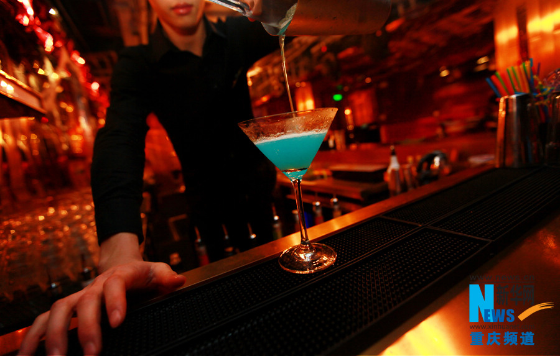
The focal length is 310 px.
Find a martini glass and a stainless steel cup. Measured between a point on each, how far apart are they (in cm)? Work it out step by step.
Martini glass: at (294, 163), depth ≈ 40.6 cm
Stainless steel cup: at (518, 133), depth ≈ 63.2 cm
Difference in the image plane ≈ 47.7 cm
Depth difference = 63.2 − 40.6 = 22.6 cm
Total distance = √(difference in the image plane² + depth difference²) = √(47.7² + 22.6²) = 52.8 cm
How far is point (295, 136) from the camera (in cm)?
37.6
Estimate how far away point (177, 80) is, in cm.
68.4
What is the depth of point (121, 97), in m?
0.564
